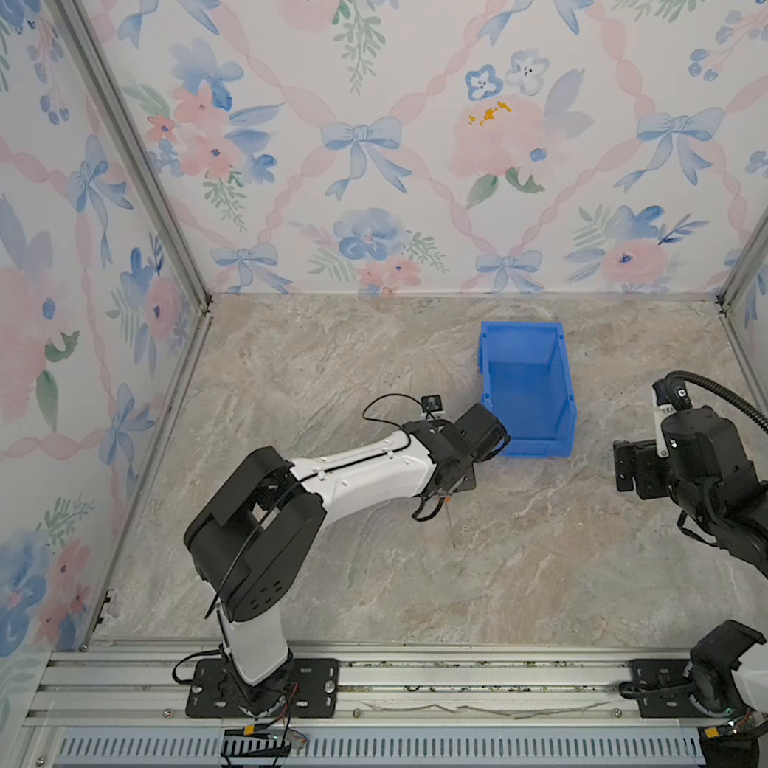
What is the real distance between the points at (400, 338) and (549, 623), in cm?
60.0
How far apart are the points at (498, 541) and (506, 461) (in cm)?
14.4
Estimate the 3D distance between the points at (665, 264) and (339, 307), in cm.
71.7
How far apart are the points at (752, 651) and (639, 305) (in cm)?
73.2
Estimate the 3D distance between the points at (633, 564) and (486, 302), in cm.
60.1
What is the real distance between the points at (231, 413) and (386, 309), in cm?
38.7
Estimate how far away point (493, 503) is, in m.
0.931
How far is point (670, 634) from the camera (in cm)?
80.5
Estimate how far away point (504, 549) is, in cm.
88.0
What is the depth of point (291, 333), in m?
1.164
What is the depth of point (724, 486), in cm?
53.8
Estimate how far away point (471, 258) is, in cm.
118.6
